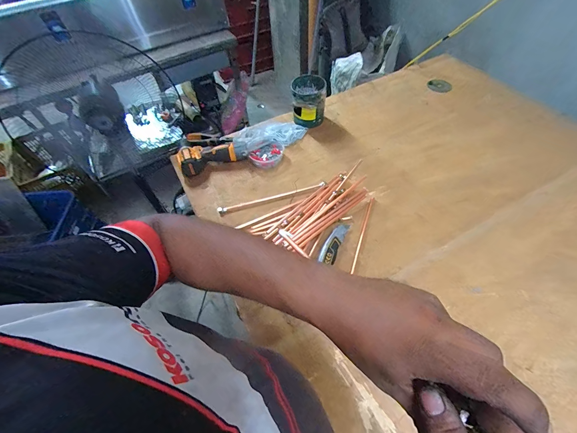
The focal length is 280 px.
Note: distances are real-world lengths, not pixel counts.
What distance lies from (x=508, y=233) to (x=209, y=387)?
0.759 metres

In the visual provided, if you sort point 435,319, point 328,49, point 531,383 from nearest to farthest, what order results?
point 435,319
point 531,383
point 328,49

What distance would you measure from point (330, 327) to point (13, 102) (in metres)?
1.656

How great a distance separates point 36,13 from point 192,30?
653 millimetres

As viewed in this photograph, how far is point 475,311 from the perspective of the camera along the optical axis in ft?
1.940

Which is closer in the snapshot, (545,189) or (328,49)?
(545,189)

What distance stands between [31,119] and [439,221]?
1.919 metres

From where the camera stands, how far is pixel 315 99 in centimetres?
88.5

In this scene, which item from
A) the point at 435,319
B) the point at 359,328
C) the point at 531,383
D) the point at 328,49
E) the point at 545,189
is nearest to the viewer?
the point at 435,319

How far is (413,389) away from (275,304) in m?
0.130

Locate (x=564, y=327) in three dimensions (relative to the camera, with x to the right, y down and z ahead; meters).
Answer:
(0.550, 0.221, 0.562)

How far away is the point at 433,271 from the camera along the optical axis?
644mm

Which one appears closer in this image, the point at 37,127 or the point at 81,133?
the point at 37,127

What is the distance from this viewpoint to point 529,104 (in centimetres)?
98.5

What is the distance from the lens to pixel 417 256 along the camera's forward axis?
66.4 cm

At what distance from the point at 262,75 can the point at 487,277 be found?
245.9cm

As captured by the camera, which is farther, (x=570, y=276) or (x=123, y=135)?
(x=123, y=135)

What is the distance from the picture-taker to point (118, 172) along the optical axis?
70.32 inches

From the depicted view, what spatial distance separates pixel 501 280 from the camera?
0.628 meters

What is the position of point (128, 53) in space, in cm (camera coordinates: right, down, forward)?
(-79.7, -81.1, 140.3)

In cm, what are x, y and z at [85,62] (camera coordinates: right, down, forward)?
(-93.2, -70.5, 129.2)

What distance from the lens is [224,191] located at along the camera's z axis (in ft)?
2.680

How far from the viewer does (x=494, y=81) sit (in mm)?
1056
